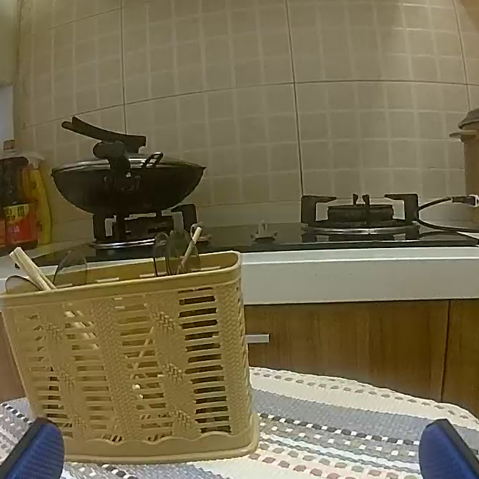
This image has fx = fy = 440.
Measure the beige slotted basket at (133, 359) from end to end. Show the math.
Physical size ≈ 16.3 cm
Edges: (118, 264), (139, 462)
Apparent size = √((139 − 118)² + (462 − 264)²) = 199 px
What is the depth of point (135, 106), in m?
1.06
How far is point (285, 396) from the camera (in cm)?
41.2
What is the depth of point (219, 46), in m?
0.99
